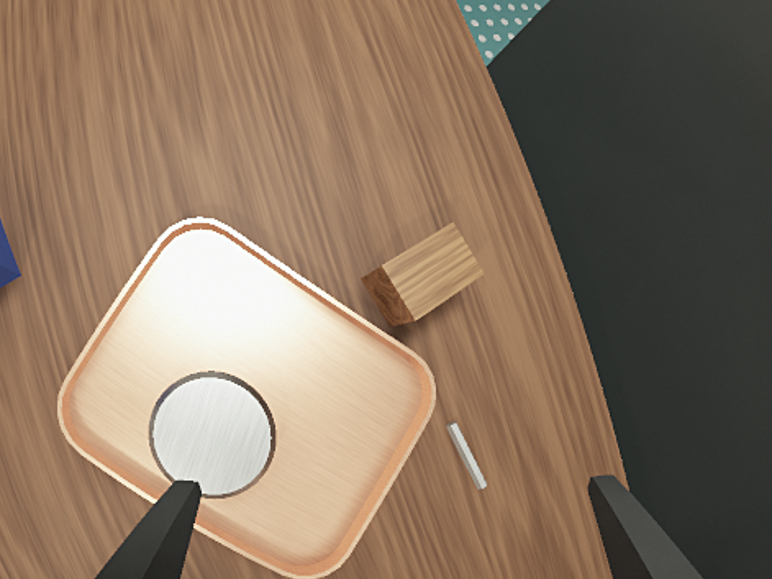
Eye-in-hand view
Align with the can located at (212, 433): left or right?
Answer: Left.
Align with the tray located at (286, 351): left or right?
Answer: Left.
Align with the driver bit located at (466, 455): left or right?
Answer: Right.
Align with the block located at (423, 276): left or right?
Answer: Right.
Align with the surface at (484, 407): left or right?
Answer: Right.
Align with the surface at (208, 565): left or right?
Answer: Left.
